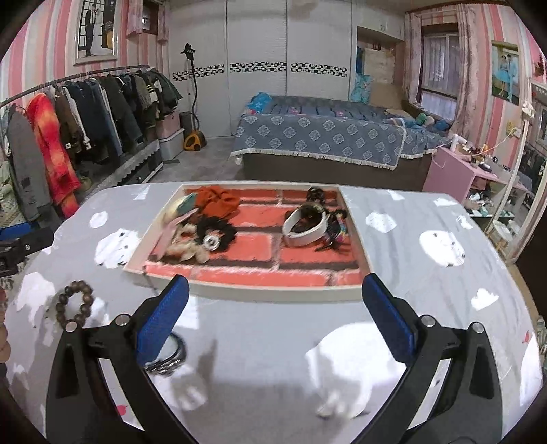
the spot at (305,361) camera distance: 0.185 m
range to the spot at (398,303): 0.075 m
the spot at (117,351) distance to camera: 0.043 m
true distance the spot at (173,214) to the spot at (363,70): 3.762 m
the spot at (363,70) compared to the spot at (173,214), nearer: the spot at (173,214)
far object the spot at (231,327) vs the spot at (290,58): the spot at (290,58)
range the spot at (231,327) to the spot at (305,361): 0.093 m
